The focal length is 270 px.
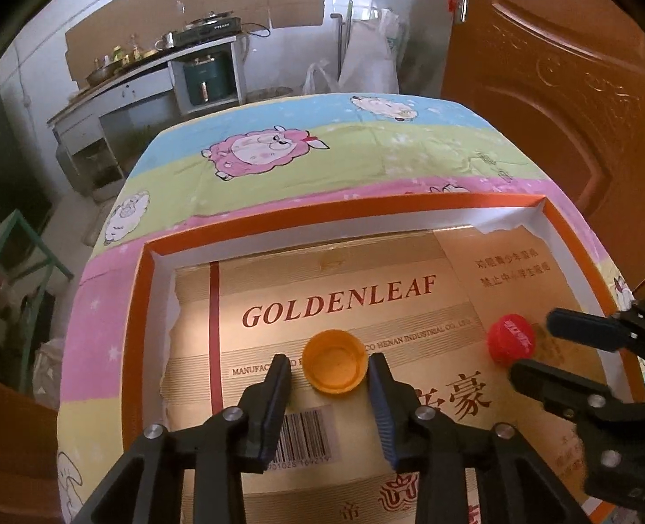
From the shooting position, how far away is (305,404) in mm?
111

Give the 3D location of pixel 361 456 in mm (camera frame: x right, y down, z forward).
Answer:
(17, 84, 96)

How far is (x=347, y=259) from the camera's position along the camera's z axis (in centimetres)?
16.3

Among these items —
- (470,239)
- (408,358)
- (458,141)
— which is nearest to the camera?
(408,358)

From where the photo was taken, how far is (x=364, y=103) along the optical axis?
13.67 inches

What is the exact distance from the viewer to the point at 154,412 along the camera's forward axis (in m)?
0.10

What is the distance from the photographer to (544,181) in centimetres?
24.8

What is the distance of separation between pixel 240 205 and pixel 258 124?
16.6 cm

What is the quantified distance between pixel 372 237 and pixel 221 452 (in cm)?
14.6

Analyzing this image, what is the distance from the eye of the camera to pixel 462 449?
56 mm

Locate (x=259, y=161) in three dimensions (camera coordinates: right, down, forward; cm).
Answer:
(-6.0, -9.7, 24.5)

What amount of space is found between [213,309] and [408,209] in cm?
13.1

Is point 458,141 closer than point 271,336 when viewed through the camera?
No

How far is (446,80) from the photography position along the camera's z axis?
2.255ft

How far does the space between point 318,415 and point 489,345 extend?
0.320 feet

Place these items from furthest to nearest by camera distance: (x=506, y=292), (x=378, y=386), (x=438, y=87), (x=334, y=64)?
(x=334, y=64), (x=438, y=87), (x=506, y=292), (x=378, y=386)

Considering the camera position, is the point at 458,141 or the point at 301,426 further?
the point at 458,141

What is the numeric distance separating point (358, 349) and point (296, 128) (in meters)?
0.26

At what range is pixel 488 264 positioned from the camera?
0.16m

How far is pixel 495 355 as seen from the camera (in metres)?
0.12

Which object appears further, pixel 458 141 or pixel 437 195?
pixel 458 141

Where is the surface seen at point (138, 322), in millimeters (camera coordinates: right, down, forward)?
(-96, 28, 114)

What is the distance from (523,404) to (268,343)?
0.471 ft
